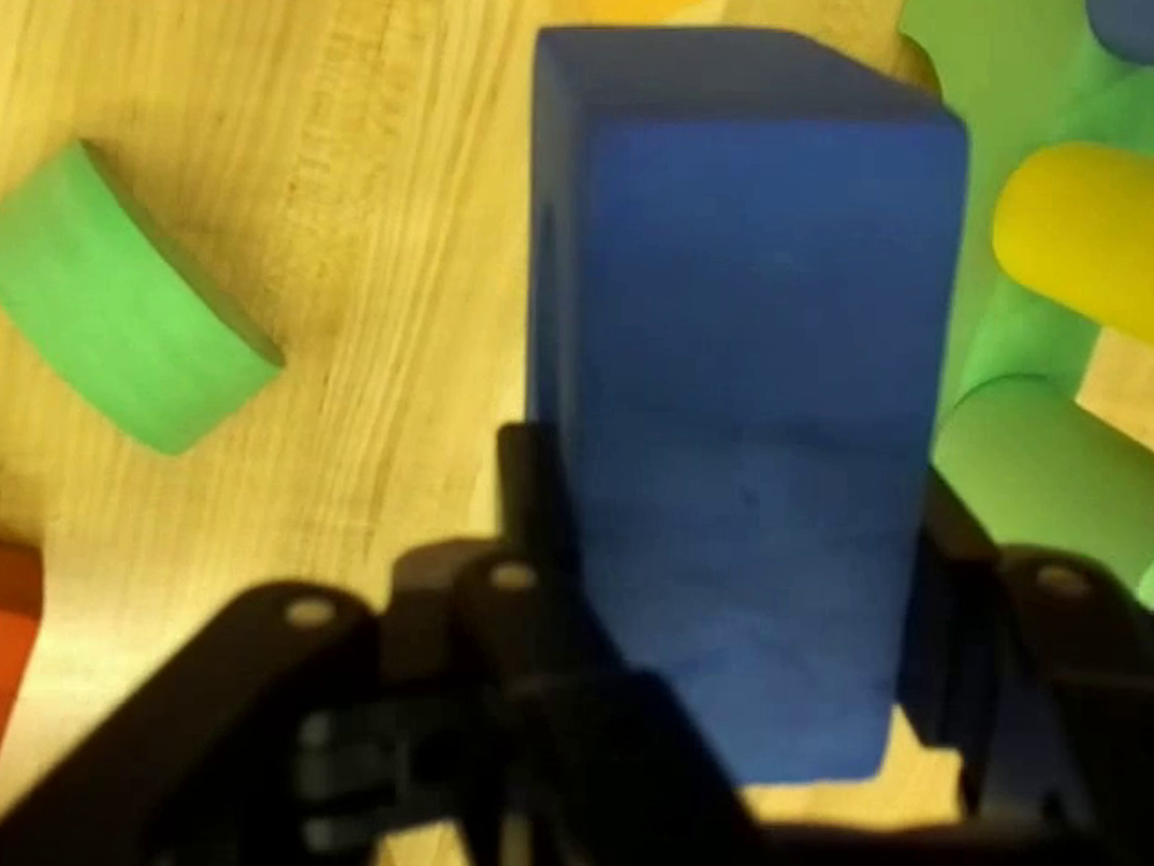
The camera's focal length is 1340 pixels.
What's the grasp width for the green half-round block at <141, 334>?
1) 26.1 cm
2) 7.6 cm
3) 14.1 cm
4) 4.1 cm
-> 4
How long is the green half-round block at <141, 334> please?
1) 4.7 cm
2) 3.0 cm
3) 7.5 cm
-> 3
From this vantage point, how far off is the green half-round block at <141, 334>?
1) 31.6 cm
2) 19.4 cm
-> 1
